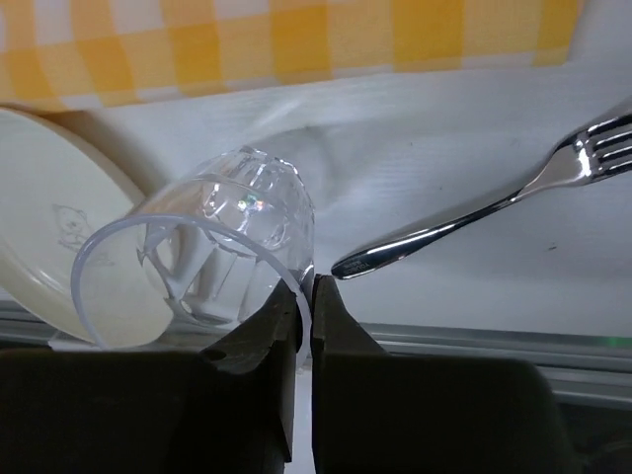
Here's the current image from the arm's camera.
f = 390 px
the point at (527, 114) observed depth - 6.7 inches
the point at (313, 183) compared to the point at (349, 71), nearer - the point at (349, 71)
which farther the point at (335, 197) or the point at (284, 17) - the point at (335, 197)
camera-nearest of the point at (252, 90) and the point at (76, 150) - the point at (252, 90)
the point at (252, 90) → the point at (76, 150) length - 4.8 inches
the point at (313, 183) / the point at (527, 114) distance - 4.3 inches
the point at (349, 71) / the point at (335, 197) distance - 2.9 inches
